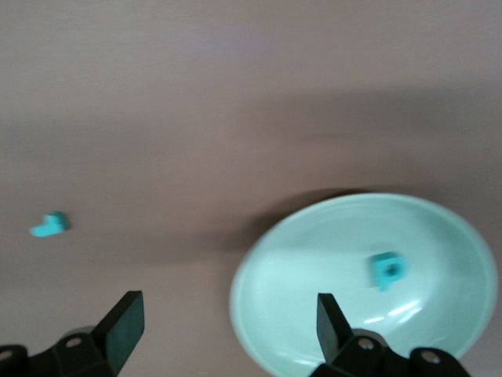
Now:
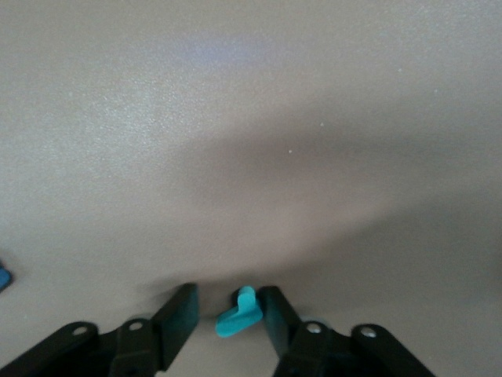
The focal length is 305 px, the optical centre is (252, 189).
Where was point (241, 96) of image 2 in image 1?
[54, 97]
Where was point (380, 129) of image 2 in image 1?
[138, 139]
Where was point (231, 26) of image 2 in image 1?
[48, 51]
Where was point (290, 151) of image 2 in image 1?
[83, 138]
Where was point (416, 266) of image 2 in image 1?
[156, 224]
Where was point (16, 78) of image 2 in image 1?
out of view
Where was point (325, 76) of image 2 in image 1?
[106, 99]
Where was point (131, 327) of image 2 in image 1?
on the gripper
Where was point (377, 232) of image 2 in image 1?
[134, 199]
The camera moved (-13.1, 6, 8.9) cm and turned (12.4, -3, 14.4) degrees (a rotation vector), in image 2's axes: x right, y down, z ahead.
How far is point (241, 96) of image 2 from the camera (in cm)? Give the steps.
Match in image 1: (54, 97)
Lens distortion: small
With the camera's turn undone = (54, 97) rotated by (-12.4, 3, -14.4) degrees = (72, 213)
Parallax in x = 72 - 241 = -169 px
Pixels from centre = 72 - 252 = -180 px
Depth = (focal length × move right - pixels from centre × move ahead) / parallax = (305 × (-13.1) - (-180) × 8.9) / (-169) = (-3995.5 - (-1602)) / (-169) = -2393.5 / (-169) = 14.2 cm
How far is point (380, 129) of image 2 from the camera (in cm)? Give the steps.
Match in image 1: (138, 139)
Lens distortion: small
With the camera's turn undone = (138, 139) rotated by (-12.4, 3, -14.4) degrees = (156, 232)
Parallax in x = 156 - 380 = -224 px
Pixels from centre = 156 - 252 = -96 px
Depth = (focal length × move right - pixels from centre × move ahead) / parallax = (305 × (-13.1) - (-96) × 8.9) / (-224) = (-3995.5 - (-854.4)) / (-224) = -3141.1 / (-224) = 14.0 cm
